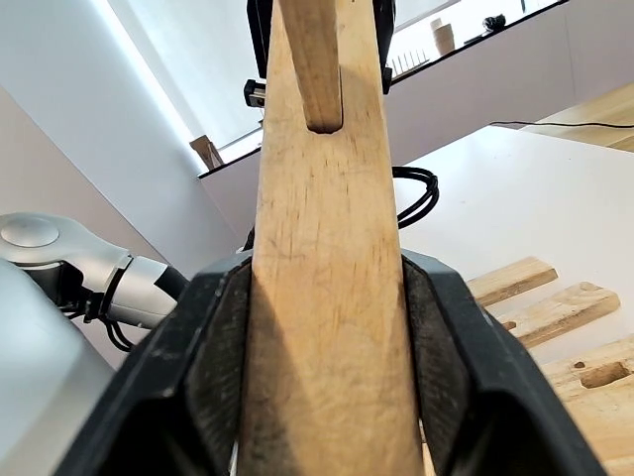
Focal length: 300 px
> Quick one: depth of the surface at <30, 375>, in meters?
0.240 m
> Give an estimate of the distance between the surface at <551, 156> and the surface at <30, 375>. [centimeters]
86.7 cm
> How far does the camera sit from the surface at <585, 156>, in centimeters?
57.4 cm
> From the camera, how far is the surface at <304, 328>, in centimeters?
7.6 cm
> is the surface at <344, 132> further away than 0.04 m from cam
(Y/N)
Y
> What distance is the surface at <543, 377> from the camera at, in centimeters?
5.3 cm
